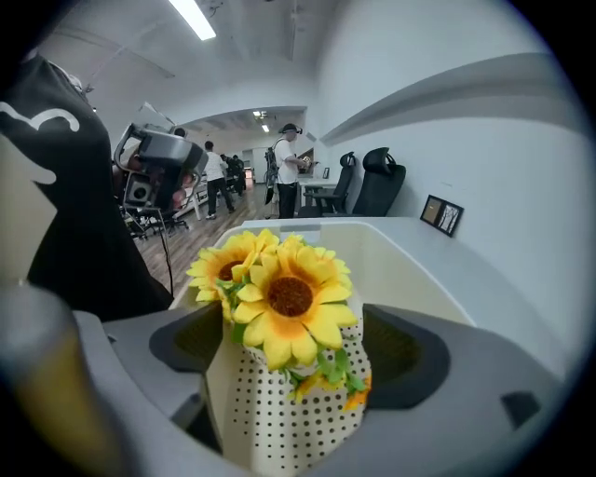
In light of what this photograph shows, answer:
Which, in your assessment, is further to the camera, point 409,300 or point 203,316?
point 409,300

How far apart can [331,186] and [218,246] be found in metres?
2.02

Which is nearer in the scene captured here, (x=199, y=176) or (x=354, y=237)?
(x=199, y=176)

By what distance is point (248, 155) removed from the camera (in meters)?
4.47

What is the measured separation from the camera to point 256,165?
15.106 ft

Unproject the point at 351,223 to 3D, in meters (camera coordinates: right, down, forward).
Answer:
(0.103, -0.026, 0.231)

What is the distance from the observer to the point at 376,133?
0.93 meters

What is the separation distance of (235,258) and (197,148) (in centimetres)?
11.1

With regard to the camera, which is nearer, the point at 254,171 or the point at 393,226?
the point at 393,226

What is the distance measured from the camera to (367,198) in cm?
99.2

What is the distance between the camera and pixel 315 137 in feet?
7.32

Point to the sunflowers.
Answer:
[288,295]

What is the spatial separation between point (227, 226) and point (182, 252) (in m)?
0.92

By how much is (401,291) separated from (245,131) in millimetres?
5764

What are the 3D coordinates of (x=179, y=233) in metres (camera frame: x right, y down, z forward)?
(-2.202, -0.091, 2.315)

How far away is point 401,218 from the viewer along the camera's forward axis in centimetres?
65.8

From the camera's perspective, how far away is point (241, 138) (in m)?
4.18

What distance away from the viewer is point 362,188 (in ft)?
3.55
